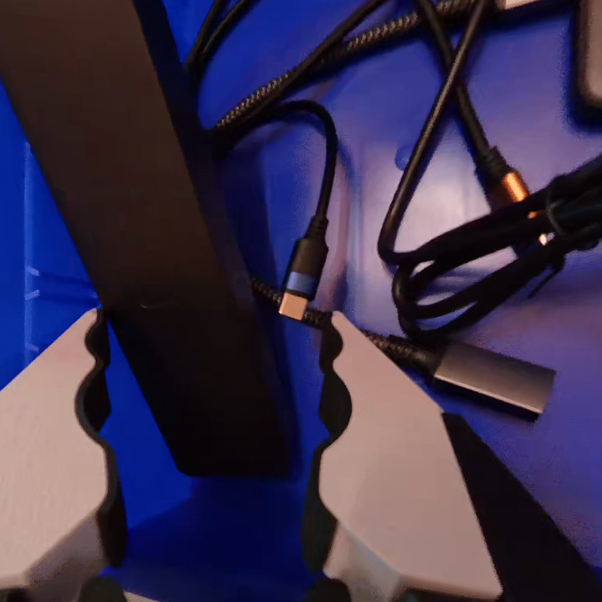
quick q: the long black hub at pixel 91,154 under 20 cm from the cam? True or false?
True
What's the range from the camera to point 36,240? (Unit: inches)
4.8 in
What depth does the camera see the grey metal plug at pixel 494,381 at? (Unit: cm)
13.8 cm
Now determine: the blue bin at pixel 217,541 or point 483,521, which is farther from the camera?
The blue bin at pixel 217,541
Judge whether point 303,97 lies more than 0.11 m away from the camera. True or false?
True
